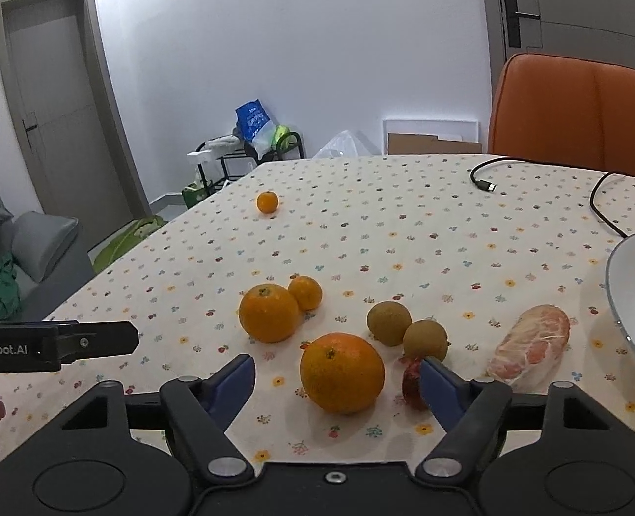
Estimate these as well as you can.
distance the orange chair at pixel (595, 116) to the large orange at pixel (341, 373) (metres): 0.608
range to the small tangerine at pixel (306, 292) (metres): 0.240
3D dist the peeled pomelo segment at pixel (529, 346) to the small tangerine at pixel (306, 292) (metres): 0.142
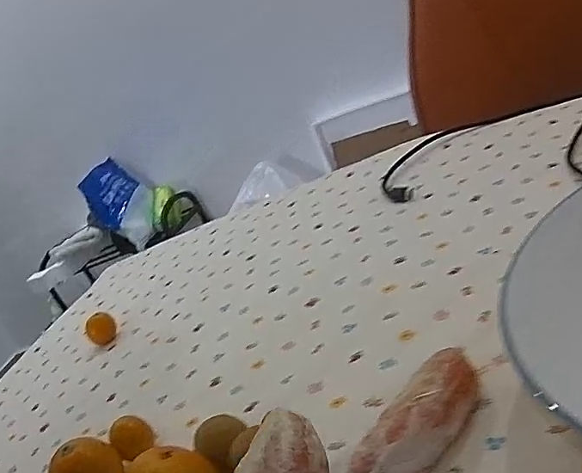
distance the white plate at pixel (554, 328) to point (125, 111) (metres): 1.897
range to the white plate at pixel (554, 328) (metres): 0.201
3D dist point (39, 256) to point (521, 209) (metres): 2.307
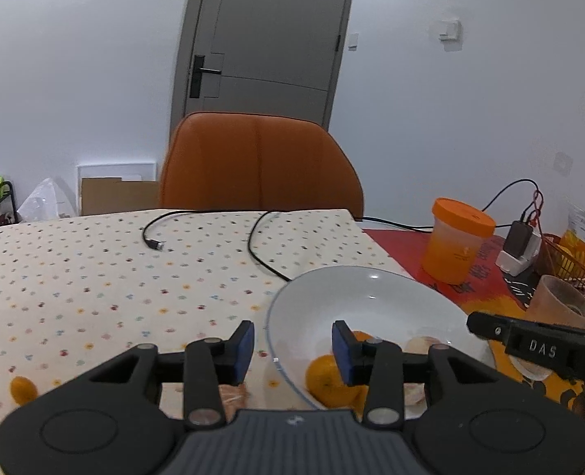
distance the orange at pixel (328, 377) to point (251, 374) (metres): 0.069
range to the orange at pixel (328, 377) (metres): 0.176
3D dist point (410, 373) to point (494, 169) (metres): 0.874
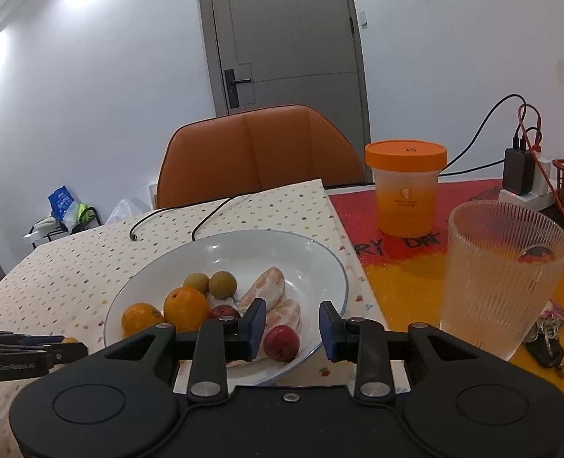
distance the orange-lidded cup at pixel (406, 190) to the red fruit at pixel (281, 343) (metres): 0.216
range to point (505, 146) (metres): 0.558
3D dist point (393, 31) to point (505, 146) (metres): 0.764
